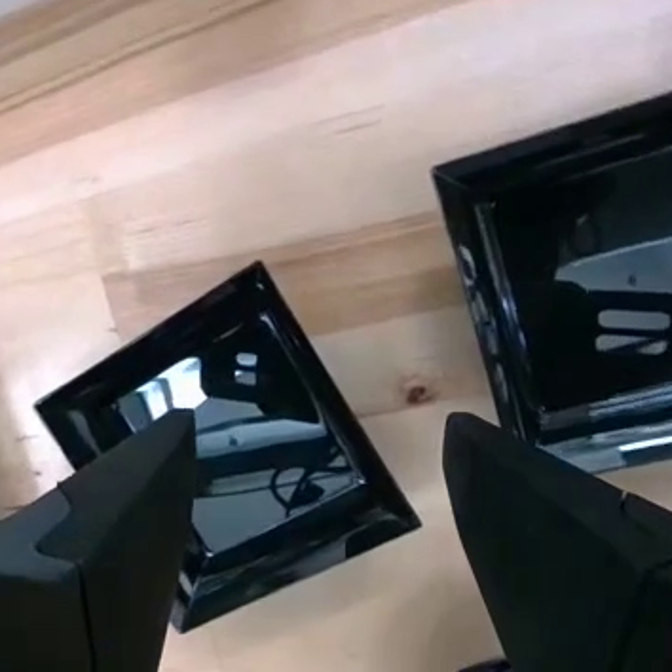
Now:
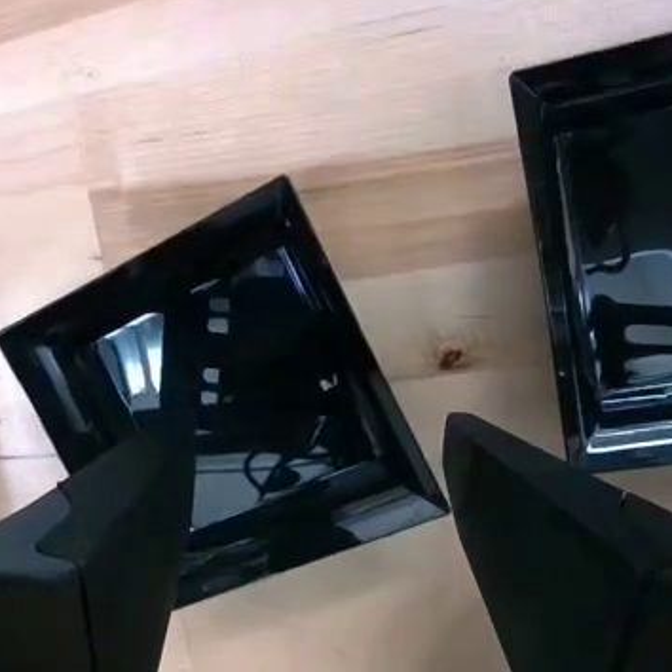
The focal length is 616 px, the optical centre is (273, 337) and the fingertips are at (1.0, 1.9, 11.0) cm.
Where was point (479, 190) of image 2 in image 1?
[424, 253]
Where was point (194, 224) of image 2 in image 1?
[194, 301]
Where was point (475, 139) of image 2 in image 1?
[416, 212]
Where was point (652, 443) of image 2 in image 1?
[584, 455]
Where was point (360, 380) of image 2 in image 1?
[335, 418]
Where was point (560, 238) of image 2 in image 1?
[492, 287]
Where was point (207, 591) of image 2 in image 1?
[231, 606]
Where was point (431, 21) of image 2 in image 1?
[370, 119]
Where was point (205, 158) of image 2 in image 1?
[195, 242]
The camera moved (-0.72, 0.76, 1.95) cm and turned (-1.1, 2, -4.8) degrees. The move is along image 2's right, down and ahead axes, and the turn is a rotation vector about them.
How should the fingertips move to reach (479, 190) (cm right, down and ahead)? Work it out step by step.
Same point in image 1: (424, 253)
Lens distortion: small
Without the rotation = (424, 253) rotated by (1.1, -2, 4.8) degrees = (409, 254)
Shift in x = 409 - 479 = -70 px
Pixels from centre = 409 - 273 = 136 px
Depth = (focal length * move right - pixels from centre * move ahead) / shift = (616 * (-0.72) - 136 * 1.95) / (-70) = (-443.52 - 265.2) / (-70) = -708.72 / (-70) = 10.1 cm
Right of the camera = (x - centre x) * depth / focal length = (479 - 273) * 10.1 / 616 = 3.4 cm
Down from the camera = (y - centre y) * depth / focal length = (190 - 337) * 10.1 / 616 = -2.4 cm
From the fingertips = (right, down, depth) - fingertips = (3.4, -2.4, 10.1) - (1.0, 1.9, 11.0) = (2.4, -4.3, -0.9) cm
Is that point where the fingertips would close? no
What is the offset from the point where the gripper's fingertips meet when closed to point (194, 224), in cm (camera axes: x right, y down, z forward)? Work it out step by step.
Same point in image 1: (194, 301)
Lens distortion: small
Without the rotation = (194, 301) rotated by (1.1, -2, 4.8) degrees = (176, 281)
Shift in y = 281 - 224 = 57 px
Pixels from centre = 281 - 337 = -56 px
Depth = (focal length * move down - pixels from centre * move ahead) / shift = (616 * 0.76 - (-56) * 1.95) / 57 = (468.16 - (-109.2)) / 57 = 577.36 / 57 = 10.1 cm
Right of the camera = (x - centre x) * depth / focal length = (194 - 273) * 10.1 / 616 = -1.3 cm
Down from the camera = (y - centre y) * depth / focal length = (224 - 337) * 10.1 / 616 = -1.9 cm
From the fingertips = (right, down, depth) - fingertips = (-1.3, -1.9, 10.1) - (1.0, 1.9, 11.0) = (-2.3, -3.8, -0.9) cm
Is that point where the fingertips would close? no
